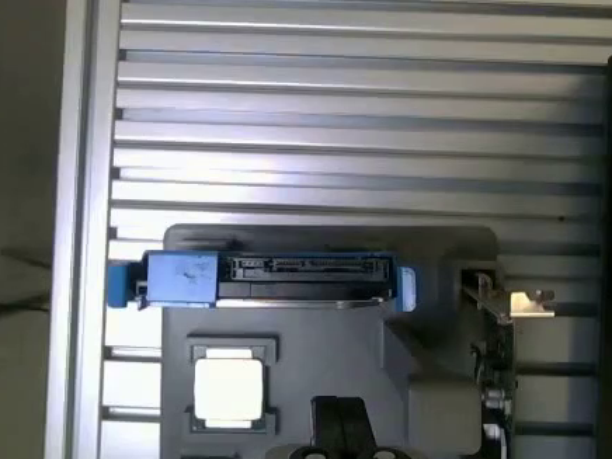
[request] What's the as-the-crow-flies distance from the gpu at pixel (493, 354) to the grey plastic parts holder at pixel (440, 249)? No need to be exact. Use a full sentence.
[reply] The distance of the gpu at pixel (493, 354) from the grey plastic parts holder at pixel (440, 249) is about 78mm.
[request] Give the depth of the gpu at pixel (493, 354) relative to the camera. No need to be exact. Tell me briefly.
[reply] The gpu at pixel (493, 354) sits 308mm from the camera.
[request] How much larger is the depth of point (52, 105) than that of point (580, 51)? No need to be exact. Use a full sentence.
[reply] Relative to the camera, point (52, 105) is deeper than point (580, 51) by 818mm.
[request] Of point (567, 42) and point (52, 83), which lies nearer to the camera? Use a full sentence.
[reply] Comparing how far point (567, 42) and point (52, 83) are from the camera, the nearer is point (567, 42).
[request] Camera distance of point (472, 400)? No need to be exact. Tell me briefly.
[reply] Along the camera's viewing axis, point (472, 400) is 219mm out.
[request] Which is closest to the camera between point (491, 427) and the grey plastic parts holder at pixel (440, 249)? Use a full sentence.
[reply] In the depth comparison of point (491, 427) and the grey plastic parts holder at pixel (440, 249), the closer one is point (491, 427).
[request] Could you estimate how far point (549, 171) is from the camera? No need to be exact. Answer in a sentence.
[reply] The distance between the camera and point (549, 171) comes out to 365mm.
